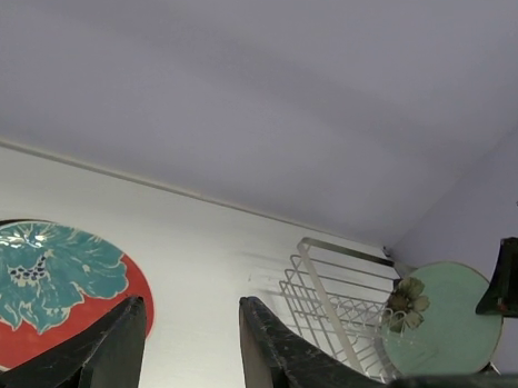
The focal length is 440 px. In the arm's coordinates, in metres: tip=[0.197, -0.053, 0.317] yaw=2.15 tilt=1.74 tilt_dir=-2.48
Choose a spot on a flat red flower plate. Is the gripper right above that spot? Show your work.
Flat red flower plate: at (39, 289)
Spot straight below the gripper: below the image
Gap right in the image ≈ -0.062 m
Gap up in the image ≈ 0.236 m
Image right, in the arm's axes = (cos(yaw), sin(yaw)) = (cos(2.15), sin(2.15)) = (-0.547, 0.837)
Image up, in the arm's axes = (-sin(yaw), cos(yaw)) = (-0.837, -0.547)
Move = gap right · image right + gap up · image up = -0.062 · (-0.547, 0.837) + 0.236 · (-0.837, -0.547) = (-0.164, -0.181) m
Target = tip + move = (0.197, -0.053) + (-0.164, -0.181) = (0.033, -0.234) m
Distance to move = √((-0.164)² + (-0.181)²) = 0.244 m
Lined up (within 0.02 m)? 0.244 ≥ 0.02, so no
